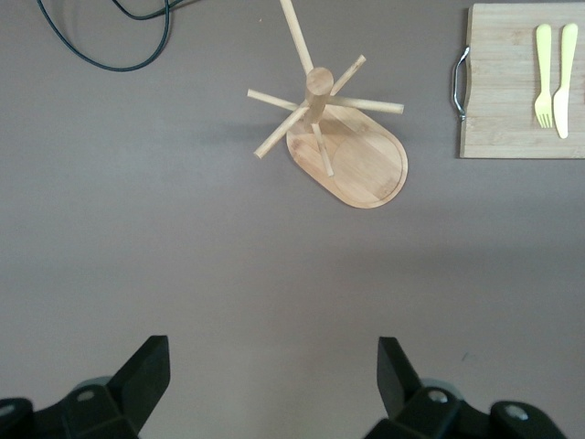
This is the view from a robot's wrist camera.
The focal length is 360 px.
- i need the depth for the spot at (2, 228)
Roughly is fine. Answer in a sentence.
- I'd say 627 millimeters.
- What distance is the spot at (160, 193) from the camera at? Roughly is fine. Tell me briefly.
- 616 millimeters or so.
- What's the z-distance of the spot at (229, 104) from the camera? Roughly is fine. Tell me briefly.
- Close to 596 millimeters.
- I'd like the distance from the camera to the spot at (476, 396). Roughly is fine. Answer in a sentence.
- That's 652 millimeters.
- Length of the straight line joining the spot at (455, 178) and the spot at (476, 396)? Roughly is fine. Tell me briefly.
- Looks like 405 millimeters.
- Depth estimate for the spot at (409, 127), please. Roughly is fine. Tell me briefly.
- Roughly 594 millimeters.
